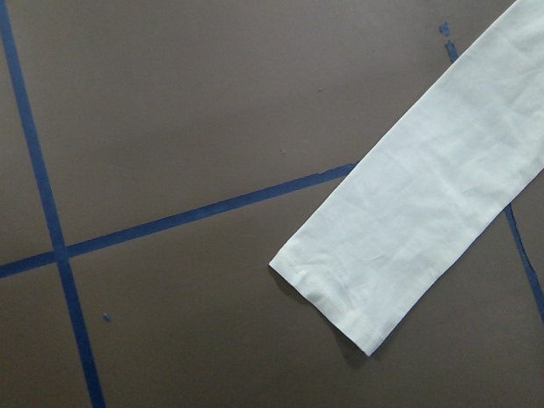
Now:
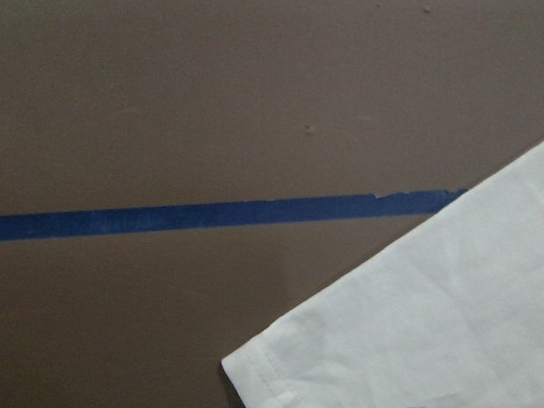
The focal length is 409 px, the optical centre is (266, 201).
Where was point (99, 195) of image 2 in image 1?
[197, 201]
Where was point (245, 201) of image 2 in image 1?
[261, 189]
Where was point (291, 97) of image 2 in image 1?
[270, 139]
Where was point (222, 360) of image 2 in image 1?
[269, 263]
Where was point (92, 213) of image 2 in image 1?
[196, 209]
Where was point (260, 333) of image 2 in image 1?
[283, 246]
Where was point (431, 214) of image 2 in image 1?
[346, 175]
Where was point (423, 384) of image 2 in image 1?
[365, 254]
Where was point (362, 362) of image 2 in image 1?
[334, 250]
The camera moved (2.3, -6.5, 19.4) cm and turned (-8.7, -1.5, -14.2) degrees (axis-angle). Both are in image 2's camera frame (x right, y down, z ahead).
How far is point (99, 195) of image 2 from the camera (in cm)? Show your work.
In image 1: (197, 201)
Lens distortion: small
With the camera's turn undone = (197, 201) rotated by (8.7, 1.5, 14.2) degrees = (217, 123)
Shift in x = 217 - 99 = 118 px
Pixels from centre = 217 - 266 = -49 px
Depth = (focal length × move right - pixels from centre × move ahead) / shift = (409 × 2.3 - (-49) × 19.4) / 118 = (940.7 - (-950.6)) / 118 = 1891.3 / 118 = 16.0 cm
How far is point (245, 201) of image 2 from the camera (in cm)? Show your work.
In image 1: (261, 189)
Lens distortion: small
With the camera's turn undone = (261, 189) rotated by (8.7, 1.5, 14.2) degrees = (283, 127)
Shift in y = 127 - 201 = -74 px
Pixels from centre = 127 - 201 = -74 px
Depth = (focal length × move down - pixels from centre × move ahead) / shift = (409 × (-6.5) - (-74) × 19.4) / (-74) = (-2658.5 - (-1435.6)) / (-74) = -1222.9 / (-74) = 16.5 cm
